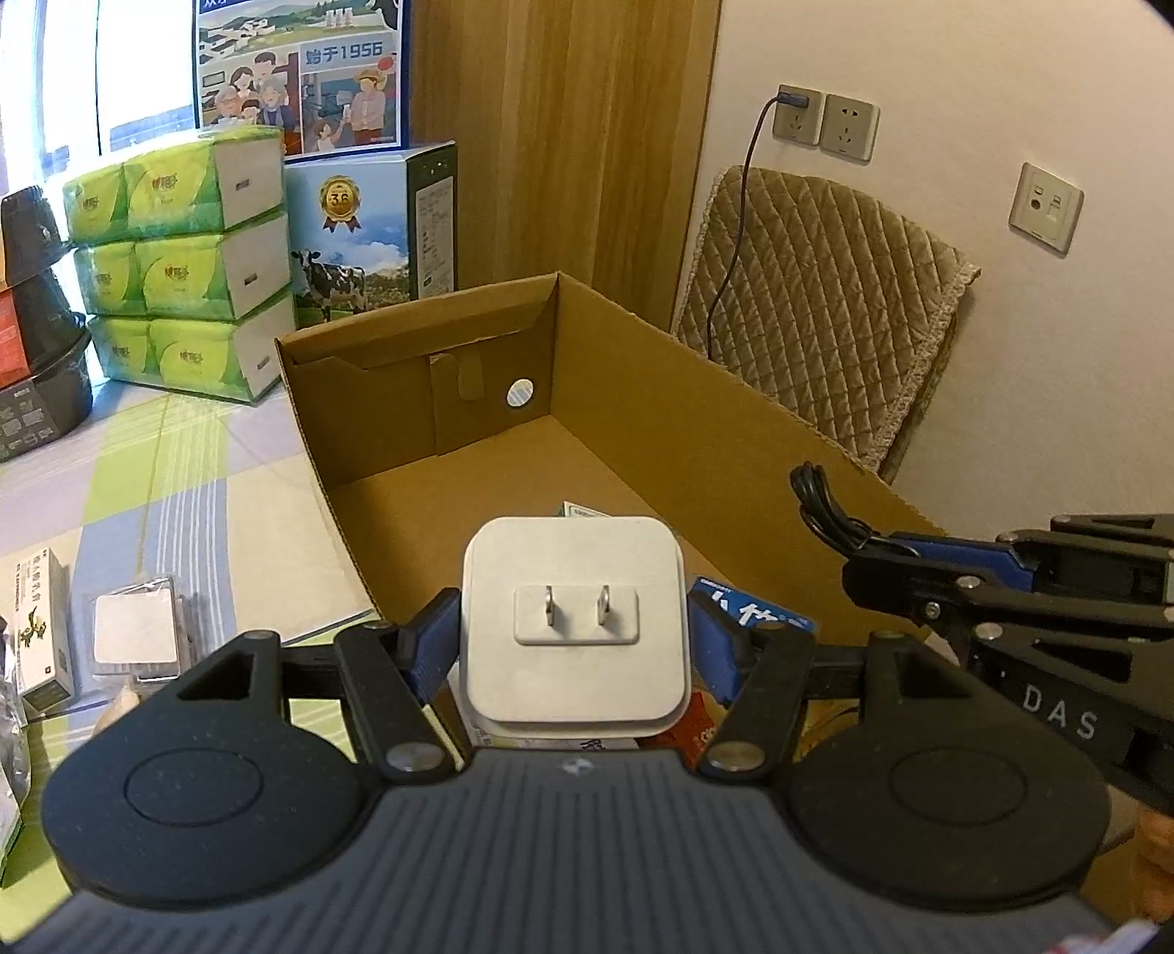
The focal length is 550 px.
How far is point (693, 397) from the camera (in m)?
0.319
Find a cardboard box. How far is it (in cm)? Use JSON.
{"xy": [373, 223], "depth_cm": 44.6}
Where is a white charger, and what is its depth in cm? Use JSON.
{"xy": [572, 610], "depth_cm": 12.9}
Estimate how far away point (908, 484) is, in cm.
68.7
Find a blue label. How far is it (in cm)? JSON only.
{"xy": [756, 607], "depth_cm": 28.0}
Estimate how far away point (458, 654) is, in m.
0.126
